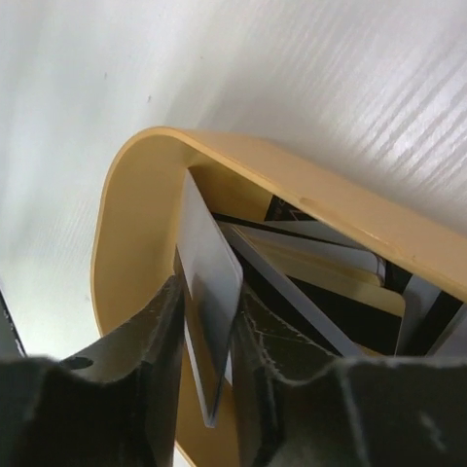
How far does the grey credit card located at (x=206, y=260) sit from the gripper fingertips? 1.9cm.
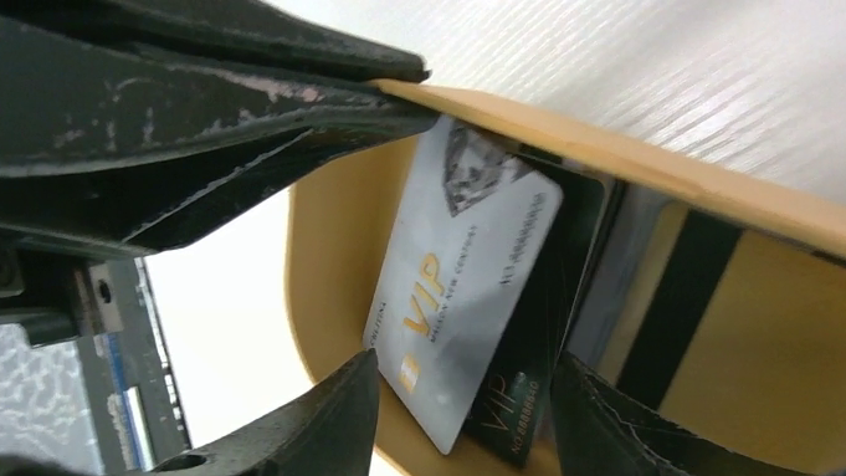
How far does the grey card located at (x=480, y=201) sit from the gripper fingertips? 4.4cm.
